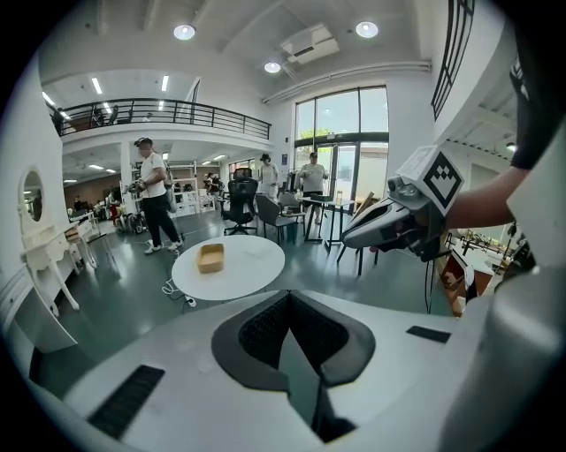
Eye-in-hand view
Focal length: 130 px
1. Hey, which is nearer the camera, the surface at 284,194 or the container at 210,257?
the container at 210,257
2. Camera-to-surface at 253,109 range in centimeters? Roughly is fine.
about 453 cm
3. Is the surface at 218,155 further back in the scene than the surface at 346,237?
yes
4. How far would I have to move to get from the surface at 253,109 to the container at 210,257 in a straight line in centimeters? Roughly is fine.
about 657 cm
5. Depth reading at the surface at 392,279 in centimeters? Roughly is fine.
about 132 cm
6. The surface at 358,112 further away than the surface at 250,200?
yes
